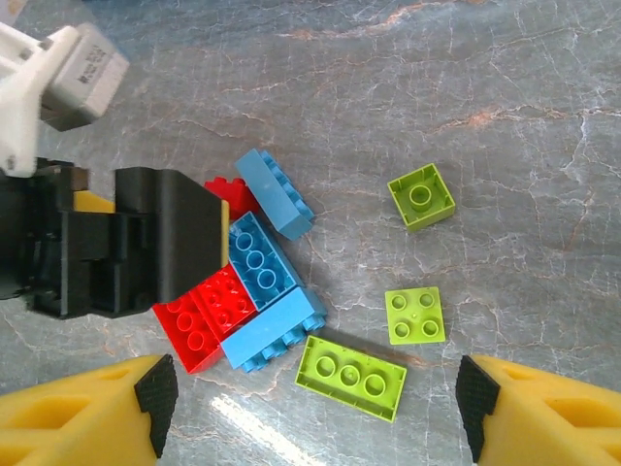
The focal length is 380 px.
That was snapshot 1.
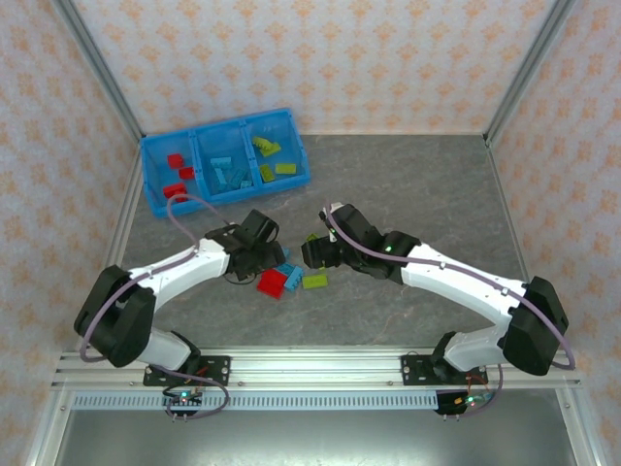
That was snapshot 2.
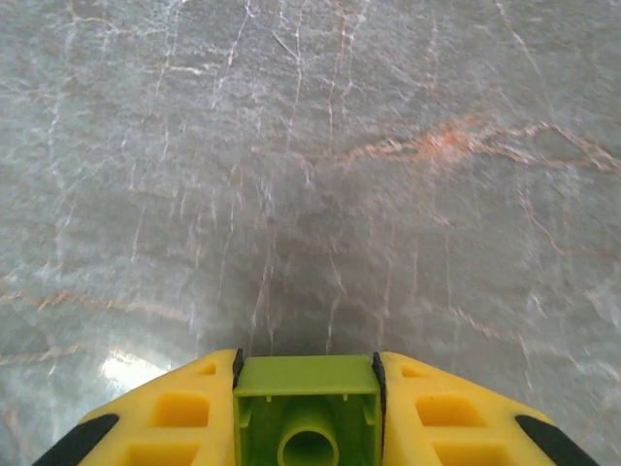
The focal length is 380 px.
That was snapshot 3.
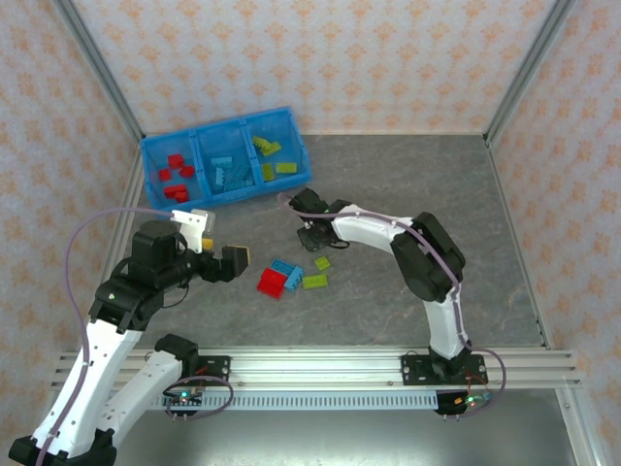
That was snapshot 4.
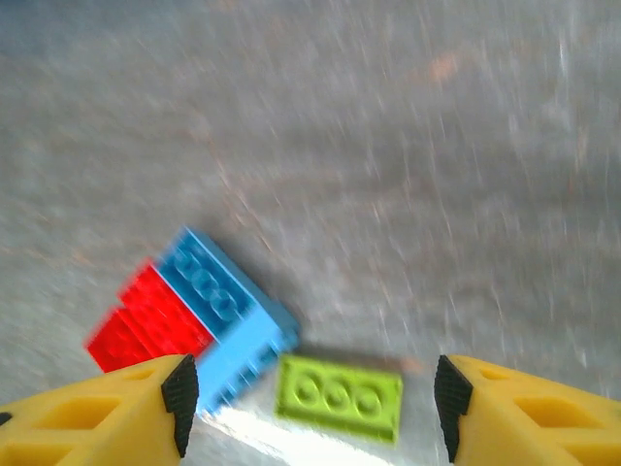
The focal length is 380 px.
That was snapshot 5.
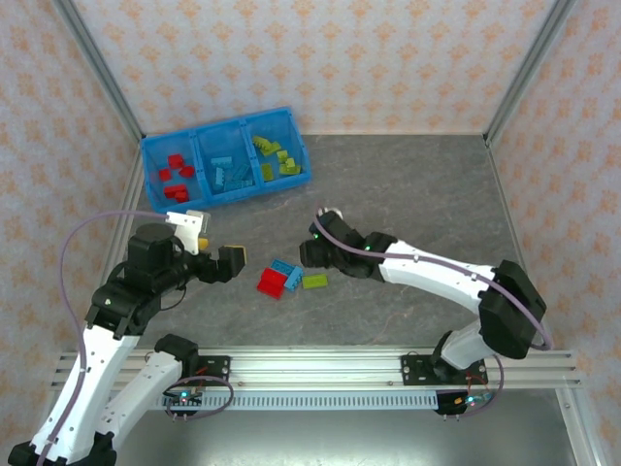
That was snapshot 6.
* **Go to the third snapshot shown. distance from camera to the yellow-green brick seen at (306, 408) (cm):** 7.9
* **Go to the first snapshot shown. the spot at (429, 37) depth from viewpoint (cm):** 28.7
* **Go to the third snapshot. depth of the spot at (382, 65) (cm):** 10.3
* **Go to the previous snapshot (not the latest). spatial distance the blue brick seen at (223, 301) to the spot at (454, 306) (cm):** 12.3
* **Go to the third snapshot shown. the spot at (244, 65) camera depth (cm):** 10.2
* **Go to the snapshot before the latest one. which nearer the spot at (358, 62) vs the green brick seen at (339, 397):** green brick seen at (339, 397)
